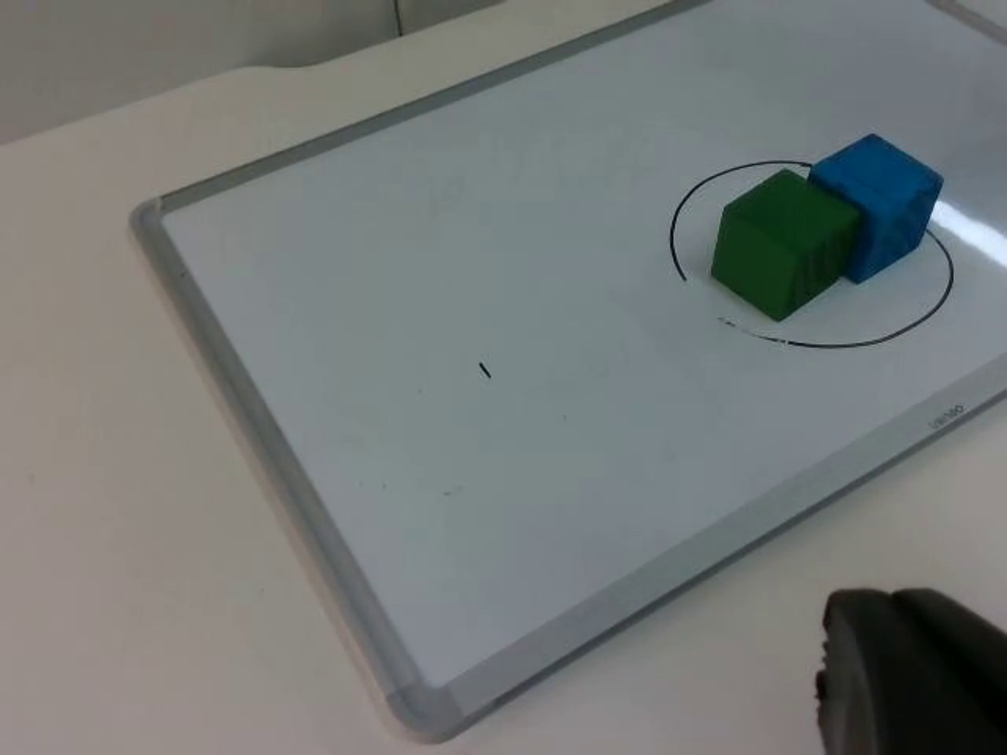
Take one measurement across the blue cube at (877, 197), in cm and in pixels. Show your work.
Actual size ≈ 6.6 cm
Endpoints: (850, 147), (907, 252)
Size in the image = √((907 − 850)² + (252 − 147)²) = 119 px
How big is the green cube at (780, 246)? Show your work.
Actual size ≈ 6.8 cm
Endpoints: (749, 303), (814, 186)
Size in the image = √((814 − 749)² + (303 − 186)²) = 134 px
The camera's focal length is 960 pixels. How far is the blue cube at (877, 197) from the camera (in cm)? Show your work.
Depth = focal length × actual size / size in the image = 960 × 6.6 / 119 = 53.2 cm
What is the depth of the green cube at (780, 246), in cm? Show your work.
Depth = focal length × actual size / size in the image = 960 × 6.8 / 134 = 48.7 cm
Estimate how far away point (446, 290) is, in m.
0.546
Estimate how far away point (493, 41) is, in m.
0.719
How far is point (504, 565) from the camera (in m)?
0.431
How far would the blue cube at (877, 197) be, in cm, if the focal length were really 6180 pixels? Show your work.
Depth = focal length × actual size / size in the image = 6180 × 6.6 / 119 = 342.8 cm
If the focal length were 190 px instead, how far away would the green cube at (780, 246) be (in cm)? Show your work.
Depth = focal length × actual size / size in the image = 190 × 6.8 / 134 = 9.6 cm
